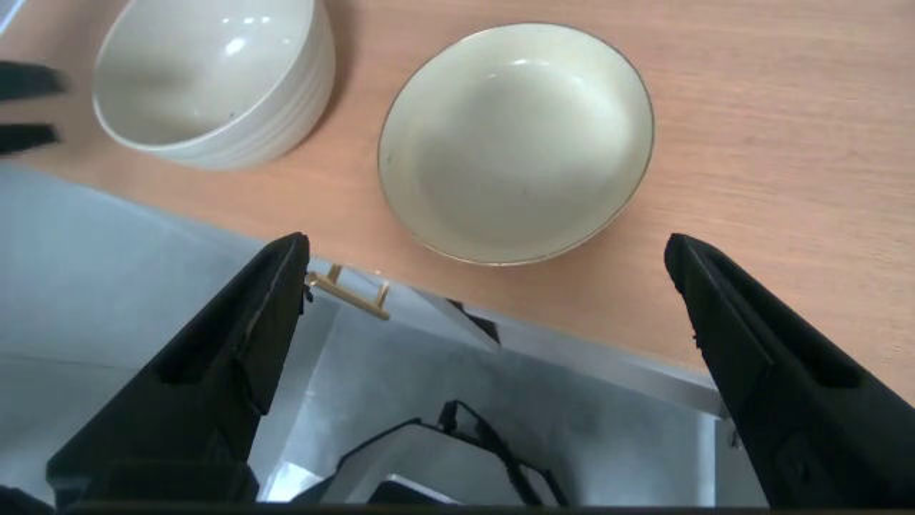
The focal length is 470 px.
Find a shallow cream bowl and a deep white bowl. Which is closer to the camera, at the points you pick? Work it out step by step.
Shallow cream bowl: pixel (516, 140), depth ≈ 26.6 cm
Deep white bowl: pixel (215, 79), depth ≈ 31.1 cm
Compare the depths: 26.6 < 31.1
Answer: shallow cream bowl
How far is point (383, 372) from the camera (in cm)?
102.3
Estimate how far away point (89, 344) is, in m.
0.597
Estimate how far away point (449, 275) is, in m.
0.248
